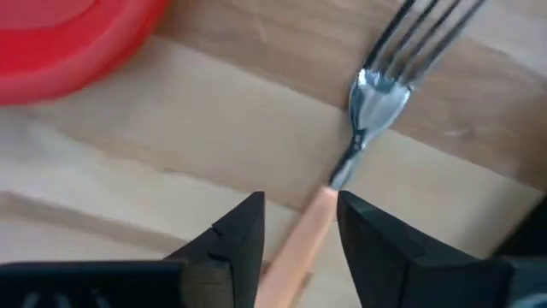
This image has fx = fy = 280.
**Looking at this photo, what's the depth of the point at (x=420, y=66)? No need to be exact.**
11 centimeters.

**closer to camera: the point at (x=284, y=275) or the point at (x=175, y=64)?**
The point at (x=175, y=64).

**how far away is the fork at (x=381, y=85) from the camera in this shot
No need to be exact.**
11 centimeters.

